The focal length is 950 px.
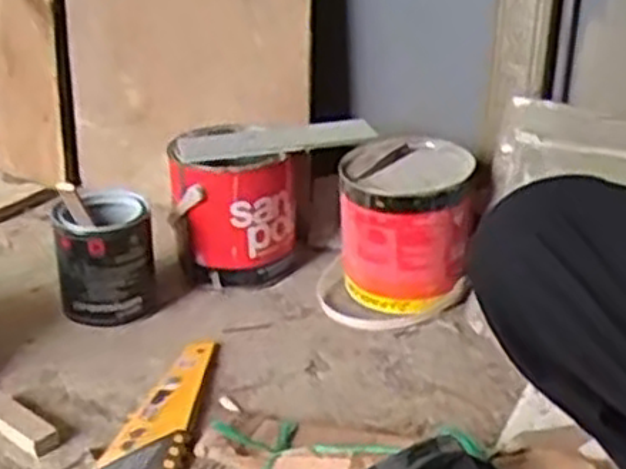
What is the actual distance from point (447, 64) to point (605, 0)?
393mm

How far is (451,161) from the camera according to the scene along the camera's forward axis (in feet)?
3.614

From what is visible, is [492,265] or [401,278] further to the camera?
[401,278]

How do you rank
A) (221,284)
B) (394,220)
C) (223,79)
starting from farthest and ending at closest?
(223,79), (221,284), (394,220)

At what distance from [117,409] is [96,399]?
26 millimetres

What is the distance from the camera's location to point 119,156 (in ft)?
4.437

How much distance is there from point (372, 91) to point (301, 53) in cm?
17.0

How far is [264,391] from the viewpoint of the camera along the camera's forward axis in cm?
96.2

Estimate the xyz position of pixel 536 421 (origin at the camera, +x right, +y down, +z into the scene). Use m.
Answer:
(0.213, 0.178, 0.900)

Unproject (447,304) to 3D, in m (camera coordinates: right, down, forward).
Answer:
(0.155, 0.081, 1.093)

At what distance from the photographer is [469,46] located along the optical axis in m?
1.492

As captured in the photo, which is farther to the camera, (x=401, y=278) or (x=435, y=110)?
(x=435, y=110)

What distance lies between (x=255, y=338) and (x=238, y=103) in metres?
0.384

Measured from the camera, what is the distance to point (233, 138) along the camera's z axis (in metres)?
1.146

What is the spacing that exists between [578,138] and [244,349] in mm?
453

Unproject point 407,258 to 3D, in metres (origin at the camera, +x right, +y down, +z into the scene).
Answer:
(0.104, 0.027, 1.049)

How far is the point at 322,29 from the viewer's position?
4.264 feet

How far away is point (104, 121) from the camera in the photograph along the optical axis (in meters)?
1.359

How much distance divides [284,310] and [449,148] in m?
0.275

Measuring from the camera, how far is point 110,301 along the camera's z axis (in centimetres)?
105.1

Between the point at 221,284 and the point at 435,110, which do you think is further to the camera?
the point at 435,110

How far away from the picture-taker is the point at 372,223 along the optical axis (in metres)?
1.062

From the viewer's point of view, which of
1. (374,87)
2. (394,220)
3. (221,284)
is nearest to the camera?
(394,220)
